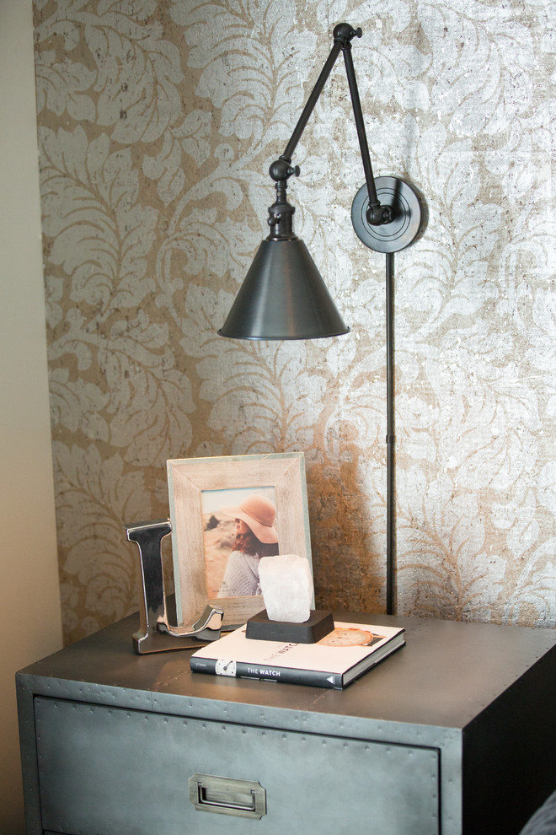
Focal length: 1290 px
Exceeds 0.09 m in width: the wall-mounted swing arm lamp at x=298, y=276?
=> yes
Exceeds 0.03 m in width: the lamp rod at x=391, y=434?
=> no
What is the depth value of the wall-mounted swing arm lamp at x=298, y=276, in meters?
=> Estimated at 1.71 m.
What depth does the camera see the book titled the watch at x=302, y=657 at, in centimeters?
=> Roughly 165 cm.
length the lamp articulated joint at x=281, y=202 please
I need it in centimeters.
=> Roughly 11 cm at its longest.
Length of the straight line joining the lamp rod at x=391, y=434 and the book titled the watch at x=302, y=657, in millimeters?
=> ~420 mm
